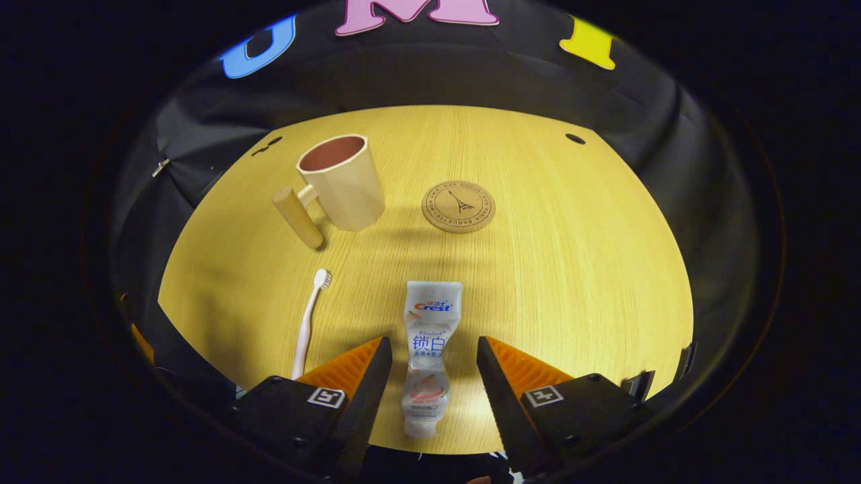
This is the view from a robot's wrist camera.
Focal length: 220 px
1. need distance the toothbrush near x=321, y=277 to the coaster near x=459, y=206
About 18.1 centimeters.
2. Can the hand, opened 20 centimeters, get around the coaster near x=459, y=206? Answer yes or no.
Yes.
3. what depth is the cup near x=336, y=167 at
About 16.2 centimeters.
